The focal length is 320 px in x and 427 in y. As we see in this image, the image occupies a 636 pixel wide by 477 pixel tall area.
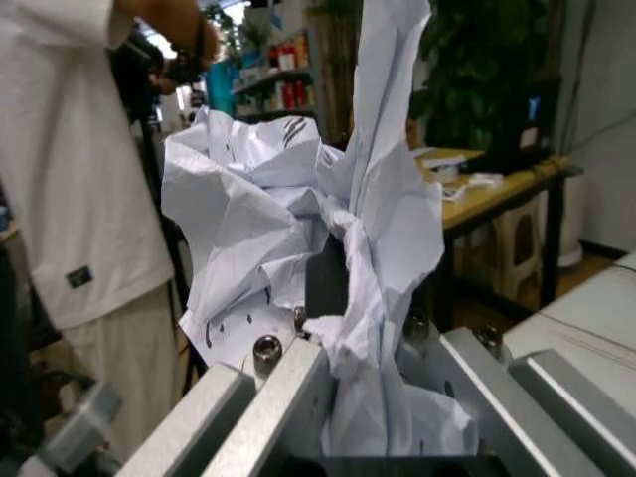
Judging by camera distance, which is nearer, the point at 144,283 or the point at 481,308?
the point at 144,283

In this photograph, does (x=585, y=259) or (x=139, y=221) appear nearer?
(x=139, y=221)

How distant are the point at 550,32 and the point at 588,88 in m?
0.383

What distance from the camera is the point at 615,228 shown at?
79.70 inches

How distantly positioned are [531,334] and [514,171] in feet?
3.200

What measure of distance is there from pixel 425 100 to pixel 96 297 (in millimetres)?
2322

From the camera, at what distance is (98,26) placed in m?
0.584

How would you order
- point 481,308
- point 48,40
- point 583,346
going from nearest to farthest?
point 583,346, point 48,40, point 481,308

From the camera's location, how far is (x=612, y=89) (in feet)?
6.312

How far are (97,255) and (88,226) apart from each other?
0.177ft

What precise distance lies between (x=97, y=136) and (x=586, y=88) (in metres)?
2.631

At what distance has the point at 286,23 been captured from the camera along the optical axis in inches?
153.51

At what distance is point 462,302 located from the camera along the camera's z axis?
1.987 metres

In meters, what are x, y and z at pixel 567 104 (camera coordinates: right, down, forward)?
(1.652, -0.663, 2.087)

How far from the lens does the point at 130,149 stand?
2.509 ft

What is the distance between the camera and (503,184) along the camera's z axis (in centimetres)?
123.3

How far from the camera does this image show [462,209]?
3.600 ft

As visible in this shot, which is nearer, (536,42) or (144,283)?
(144,283)

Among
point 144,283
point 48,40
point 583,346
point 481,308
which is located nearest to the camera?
point 583,346

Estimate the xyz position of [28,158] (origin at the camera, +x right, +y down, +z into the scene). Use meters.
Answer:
(-0.586, -0.125, 0.651)

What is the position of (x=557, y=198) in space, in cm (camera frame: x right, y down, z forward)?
(107.2, -13.9, 141.1)

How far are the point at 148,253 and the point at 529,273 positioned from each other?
84.00 inches

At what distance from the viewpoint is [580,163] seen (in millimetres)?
2133
